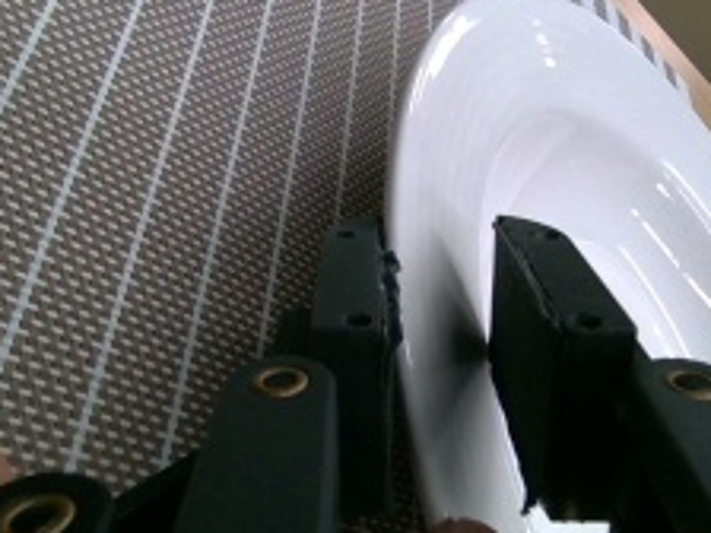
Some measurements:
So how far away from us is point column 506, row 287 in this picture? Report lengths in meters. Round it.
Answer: 0.10
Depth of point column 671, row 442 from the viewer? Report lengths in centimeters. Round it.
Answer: 6
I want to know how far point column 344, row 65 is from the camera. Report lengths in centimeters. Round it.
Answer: 16
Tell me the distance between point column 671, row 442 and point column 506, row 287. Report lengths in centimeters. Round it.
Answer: 4
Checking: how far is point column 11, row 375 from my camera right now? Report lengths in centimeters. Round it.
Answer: 9
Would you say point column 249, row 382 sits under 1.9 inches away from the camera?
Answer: no
